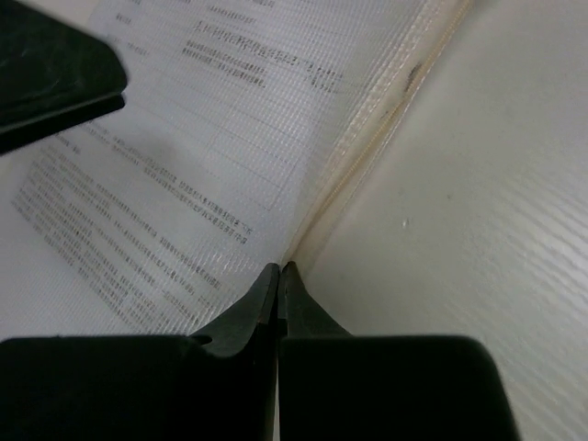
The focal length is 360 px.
| viewer distance to pixel (228, 169) | 18.3 centimeters |
| camera range to pixel (43, 250) | 22.4 centimeters |
| straight-line distance pixel (196, 173) to pixel (39, 58) | 10.3 centimeters |
| distance from camera to pixel (196, 173) | 19.0 centimeters |
| pixel (514, 276) ↔ pixel (228, 169) distance | 13.2 centimeters |
| measured depth of pixel (514, 276) | 12.7 centimeters |
| pixel (302, 38)–pixel (43, 250) distance | 19.9 centimeters |
| depth of pixel (39, 58) | 8.8 centimeters |
